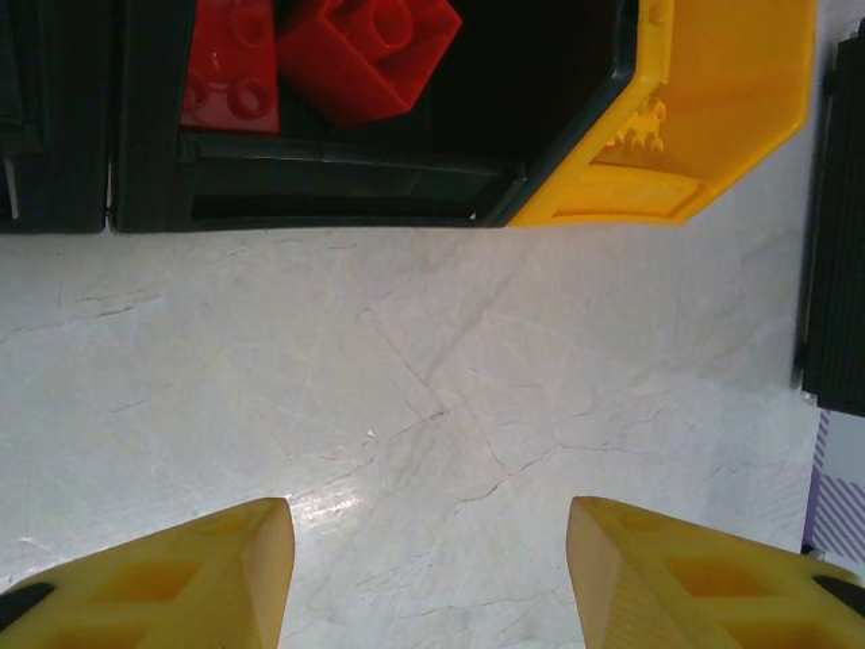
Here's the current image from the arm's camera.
Question: The yellow-orange bin near <717, 95> — how far ahead of the fingertips along the approach axis?
(A) 0.174 m
(B) 0.295 m
(C) 0.061 m
(D) 0.103 m
Answer: (A) 0.174 m

Question: Where does the yellow-orange bin near <717, 95> sit laterally compared with the fingertips?
(A) left by 0.123 m
(B) right by 0.123 m
Answer: (B) right by 0.123 m

Question: Estimate the vertical offset, in the end effector's frame, from the end-effector axis to the yellow-orange bin near <717, 95>.
(A) down by 0.063 m
(B) up by 0.063 m
Answer: (B) up by 0.063 m

